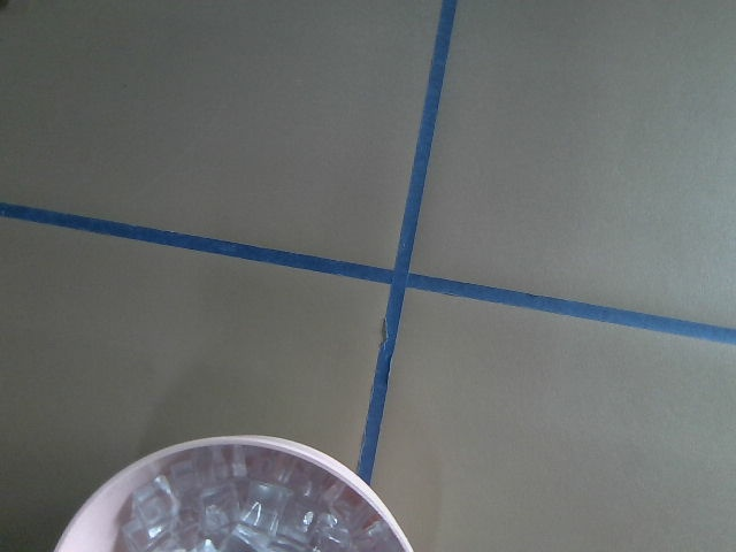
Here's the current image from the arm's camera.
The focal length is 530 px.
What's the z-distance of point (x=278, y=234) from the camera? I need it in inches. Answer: 14.6in from the camera.
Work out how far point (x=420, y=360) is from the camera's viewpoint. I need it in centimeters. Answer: 35.9cm from the camera.
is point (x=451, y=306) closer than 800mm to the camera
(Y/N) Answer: Y.
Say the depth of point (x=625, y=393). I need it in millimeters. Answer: About 351mm.
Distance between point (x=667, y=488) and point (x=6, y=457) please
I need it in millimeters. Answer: Around 450mm, point to point.
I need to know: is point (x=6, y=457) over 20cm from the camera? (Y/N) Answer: Y.
